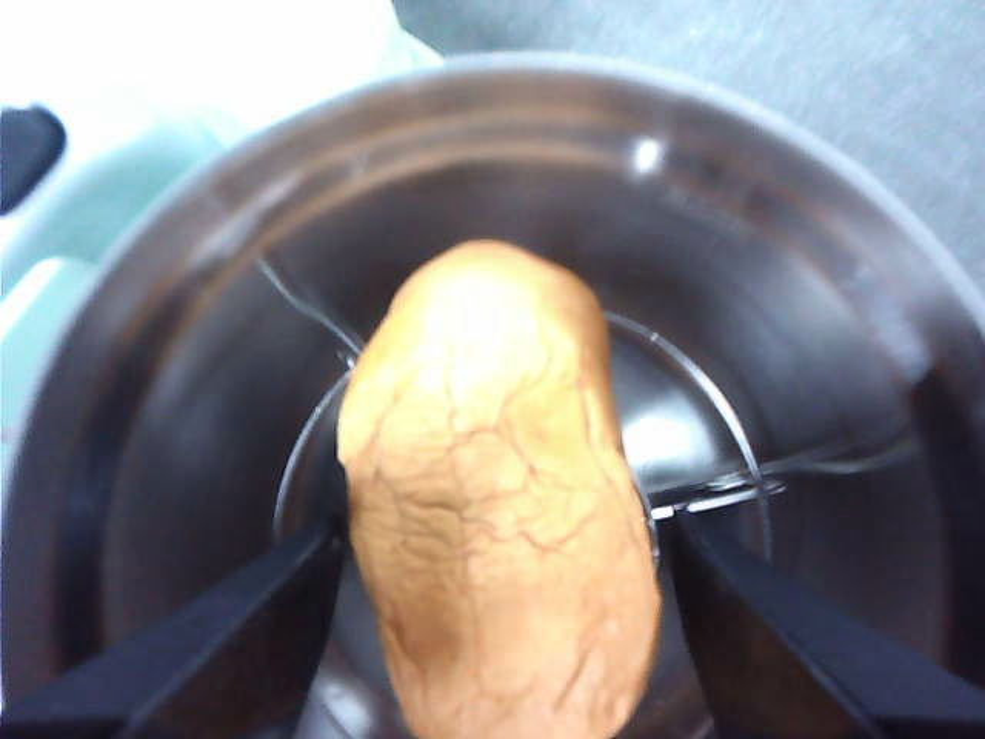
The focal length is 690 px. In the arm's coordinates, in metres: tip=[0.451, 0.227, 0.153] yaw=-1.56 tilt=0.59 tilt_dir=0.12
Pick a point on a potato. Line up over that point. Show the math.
Potato: pixel (502, 491)
Spot straight below the gripper: (510, 534)
Gap right in the image ~ 0.000 m
Gap up in the image ~ 0.007 m
Image right, in the arm's axes = (cos(yaw), sin(yaw)) = (cos(-1.56), sin(-1.56)) = (0.011, -1.000)
Image up, in the arm's axes = (-sin(yaw), cos(yaw)) = (1.000, 0.011)
Move = gap right * image right + gap up * image up = 0.000 * (0.011, -1.000) + 0.007 * (1.000, 0.011) = (0.007, 0.000) m
Goal = tip + move = (0.451, 0.227) + (0.007, 0.000) = (0.458, 0.227) m
Distance to move = sqrt(0.007**2 + 0.000**2) = 0.007 m
Lined up before moving (within 0.02 m)? 0.007 < 0.02, so yes
